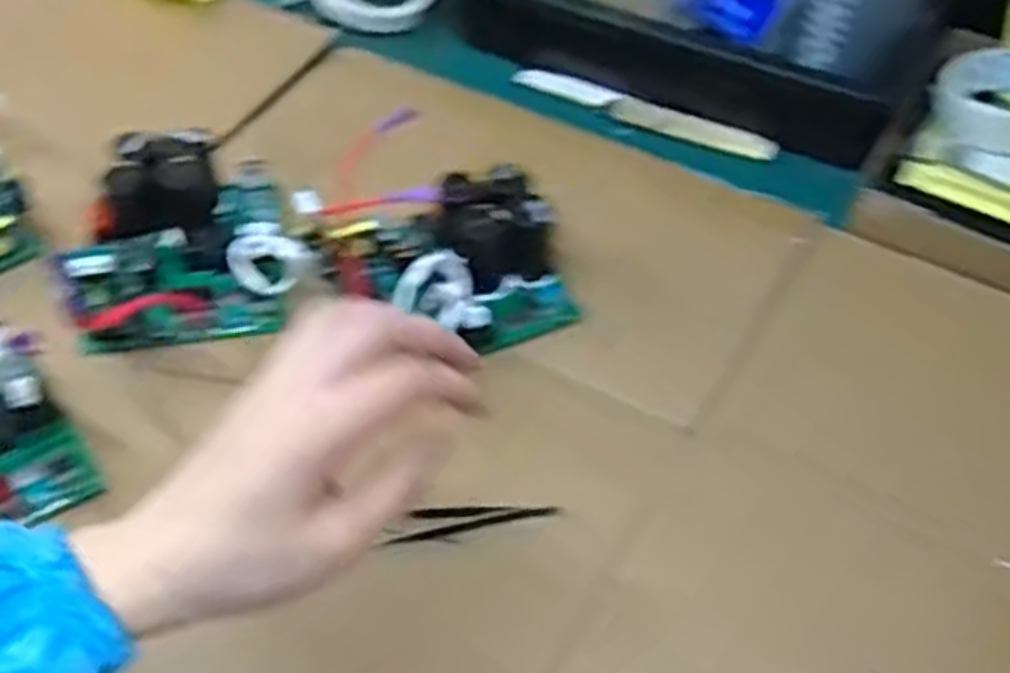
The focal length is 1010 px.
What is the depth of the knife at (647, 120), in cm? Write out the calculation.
Edges: (513, 73), (776, 156)
Actual size across the line of sight: about 20.8 cm
Size in the image = sqrt((776 - 513)^2 + (156 - 73)^2) = 276 px
Depth = focal length * actual size / size in the image = 1010 * 20.8 / 276 = 76.1 cm
